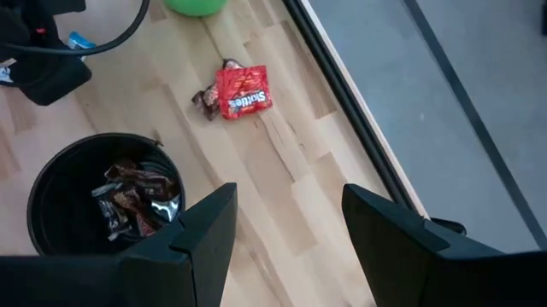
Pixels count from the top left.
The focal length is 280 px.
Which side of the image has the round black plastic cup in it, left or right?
left

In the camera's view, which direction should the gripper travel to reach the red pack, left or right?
left

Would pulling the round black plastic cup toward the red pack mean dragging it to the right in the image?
yes

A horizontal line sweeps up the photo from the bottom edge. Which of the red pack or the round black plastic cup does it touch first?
the round black plastic cup

